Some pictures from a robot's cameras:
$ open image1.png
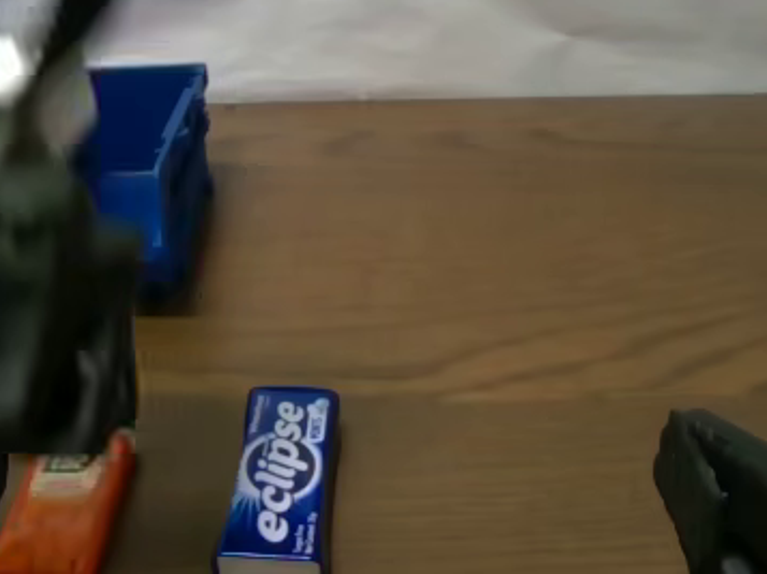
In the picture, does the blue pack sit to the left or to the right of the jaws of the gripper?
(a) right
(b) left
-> (b) left
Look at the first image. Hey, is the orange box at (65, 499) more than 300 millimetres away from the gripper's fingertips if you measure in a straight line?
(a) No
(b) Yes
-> (a) No
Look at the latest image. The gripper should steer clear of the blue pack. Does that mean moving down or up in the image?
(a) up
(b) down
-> (a) up
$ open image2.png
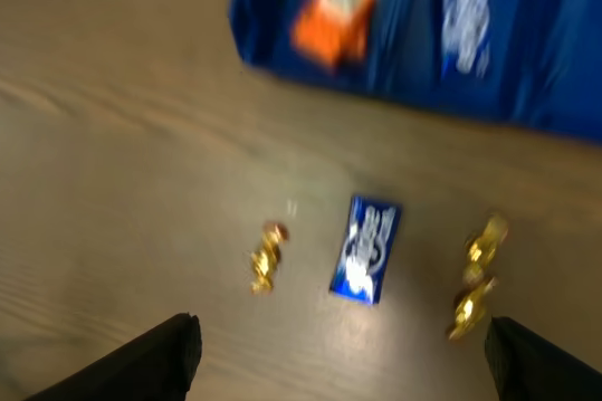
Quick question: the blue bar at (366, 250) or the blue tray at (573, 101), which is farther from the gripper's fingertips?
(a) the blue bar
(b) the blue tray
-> (b) the blue tray
